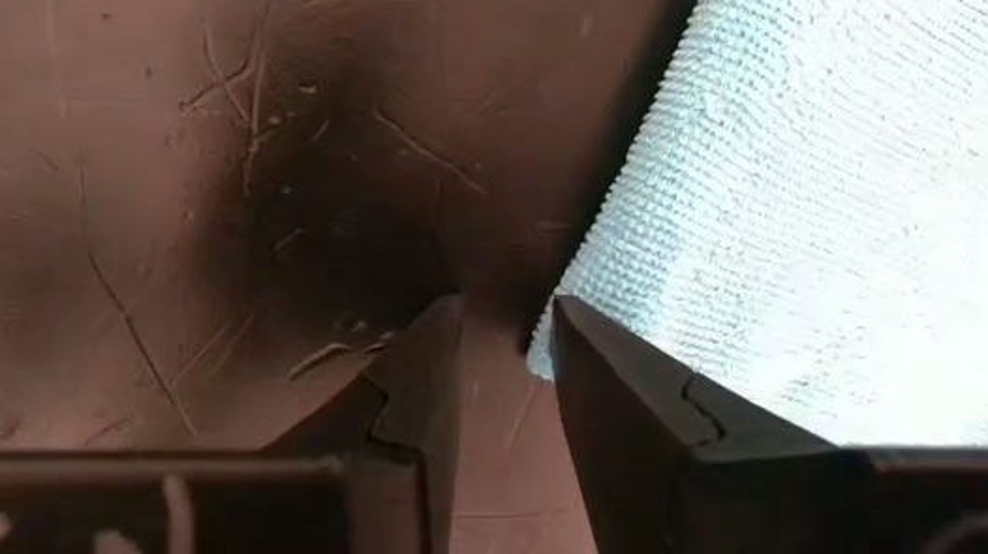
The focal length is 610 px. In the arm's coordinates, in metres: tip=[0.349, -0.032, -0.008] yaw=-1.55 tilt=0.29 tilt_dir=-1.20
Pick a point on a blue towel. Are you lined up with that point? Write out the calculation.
Blue towel: pixel (818, 243)
Going straight down, the gripper lands at: (510, 328)
Offset right in the picture ≈ 0.058 m
Offset up in the picture ≈ 0.014 m
Picture right, in the arm's axes = (cos(yaw), sin(yaw)) = (cos(-1.55), sin(-1.55)) = (0.021, -1.000)
Picture up, in the arm's axes = (-sin(yaw), cos(yaw)) = (1.000, 0.021)
Move = offset right × picture right + offset up × picture up = 0.058 × (0.021, -1.000) + 0.014 × (1.000, 0.021) = (0.015, -0.058) m
Goal = tip + move = (0.349, -0.032) + (0.015, -0.058) = (0.364, -0.090) m
Distance to move = √(0.015² + (-0.058)²) = 0.060 m
Lined up (within 0.02 m)? 0.060 ≥ 0.02, so no
